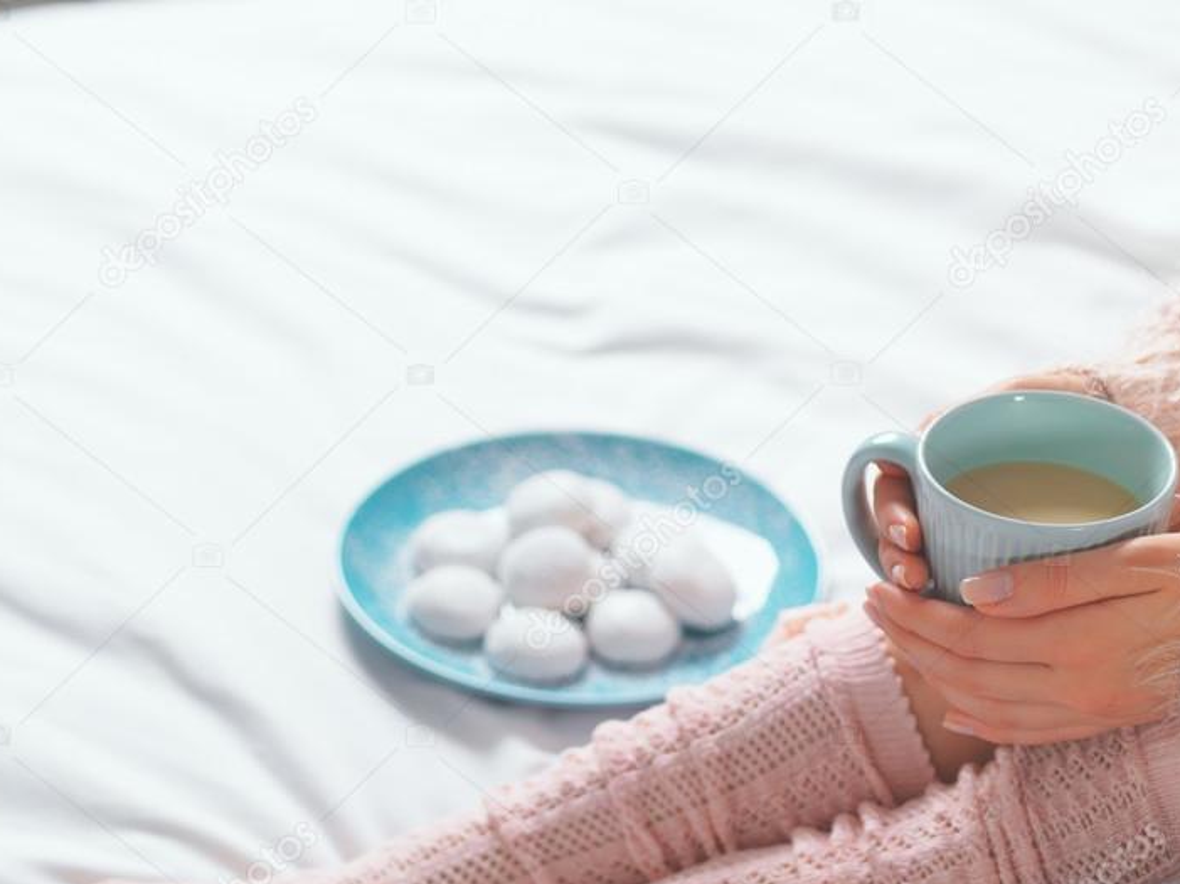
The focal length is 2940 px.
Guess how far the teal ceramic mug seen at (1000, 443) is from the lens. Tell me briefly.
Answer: Close to 1.09 m.
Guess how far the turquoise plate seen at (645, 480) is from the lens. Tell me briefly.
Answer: Close to 1.44 m.
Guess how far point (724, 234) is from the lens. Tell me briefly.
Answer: Close to 1.59 m.
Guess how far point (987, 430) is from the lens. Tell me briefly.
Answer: Close to 1.09 m.
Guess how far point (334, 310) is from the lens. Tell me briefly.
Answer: Close to 1.52 m.
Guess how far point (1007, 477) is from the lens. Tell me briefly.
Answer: Close to 1.09 m.
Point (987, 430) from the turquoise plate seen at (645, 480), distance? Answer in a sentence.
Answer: My estimate is 0.37 m.
